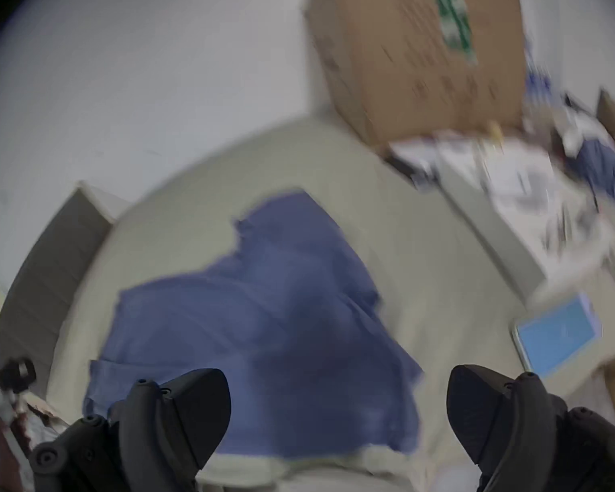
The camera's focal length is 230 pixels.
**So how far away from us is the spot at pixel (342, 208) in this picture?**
Estimated at 43.7 centimetres.

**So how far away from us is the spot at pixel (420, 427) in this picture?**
Estimated at 16.8 centimetres.

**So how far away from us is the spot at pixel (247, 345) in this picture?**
Estimated at 30.8 centimetres.

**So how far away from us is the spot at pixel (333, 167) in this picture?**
Estimated at 56.0 centimetres.

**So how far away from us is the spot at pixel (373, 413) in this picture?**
Estimated at 19.8 centimetres.

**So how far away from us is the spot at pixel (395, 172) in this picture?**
Estimated at 46.9 centimetres.

